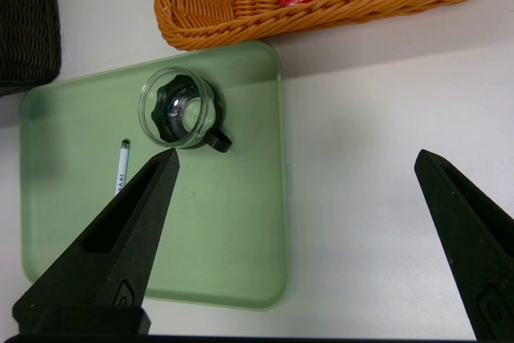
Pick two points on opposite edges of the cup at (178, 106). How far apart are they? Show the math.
Actual size ≈ 8.4 cm
Edge pixels: (139, 103), (224, 111)
Apparent size = √((224 - 139)² + (111 - 103)²) = 85 px
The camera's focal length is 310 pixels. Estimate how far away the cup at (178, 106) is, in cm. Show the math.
Distance from the camera = focal length · actual size / apparent size = 310 · 8.4 / 85 = 30.6 cm
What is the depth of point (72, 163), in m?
0.403
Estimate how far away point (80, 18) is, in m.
0.409
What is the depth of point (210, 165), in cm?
33.3
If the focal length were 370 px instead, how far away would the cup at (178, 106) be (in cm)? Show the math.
Distance from the camera = focal length · actual size / apparent size = 370 · 8.4 / 85 = 36.6 cm
